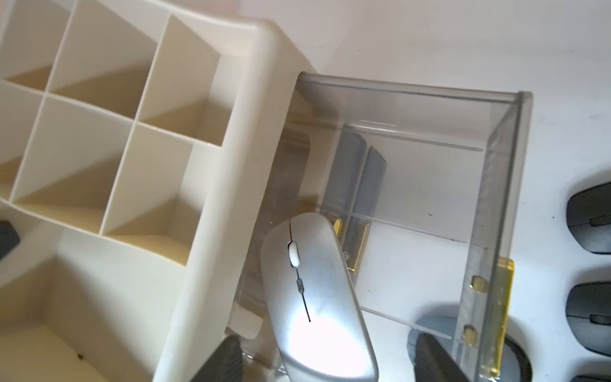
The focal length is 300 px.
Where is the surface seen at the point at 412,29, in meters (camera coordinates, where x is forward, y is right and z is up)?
(0.365, 0.134, 0.187)

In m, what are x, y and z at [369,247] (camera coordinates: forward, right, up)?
(0.350, 0.076, -0.061)

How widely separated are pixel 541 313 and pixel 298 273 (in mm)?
240

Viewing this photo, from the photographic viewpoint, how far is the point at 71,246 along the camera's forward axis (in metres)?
0.244

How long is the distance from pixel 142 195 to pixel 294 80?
106 mm

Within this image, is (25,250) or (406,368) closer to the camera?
(25,250)

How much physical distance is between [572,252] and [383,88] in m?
0.255

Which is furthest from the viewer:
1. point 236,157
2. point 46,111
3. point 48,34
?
point 48,34

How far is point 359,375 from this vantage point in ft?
0.583

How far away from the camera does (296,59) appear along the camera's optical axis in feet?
0.541

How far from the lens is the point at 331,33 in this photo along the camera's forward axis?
1.373 ft

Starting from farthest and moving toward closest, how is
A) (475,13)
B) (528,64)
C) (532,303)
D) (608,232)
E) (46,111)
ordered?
(475,13)
(528,64)
(532,303)
(608,232)
(46,111)

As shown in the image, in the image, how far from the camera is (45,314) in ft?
0.808

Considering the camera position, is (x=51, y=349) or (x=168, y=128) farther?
(x=51, y=349)

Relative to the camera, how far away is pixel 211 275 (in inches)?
5.89

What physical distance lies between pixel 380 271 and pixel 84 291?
270 mm

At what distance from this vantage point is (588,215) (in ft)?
0.833

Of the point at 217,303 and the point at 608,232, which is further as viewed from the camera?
the point at 608,232

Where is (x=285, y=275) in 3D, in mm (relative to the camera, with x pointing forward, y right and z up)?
(202, -12, -52)

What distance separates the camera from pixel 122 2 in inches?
7.27

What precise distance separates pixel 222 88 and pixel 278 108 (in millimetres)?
58

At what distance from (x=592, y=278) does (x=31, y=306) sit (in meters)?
0.458

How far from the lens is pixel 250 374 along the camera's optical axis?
0.220 m
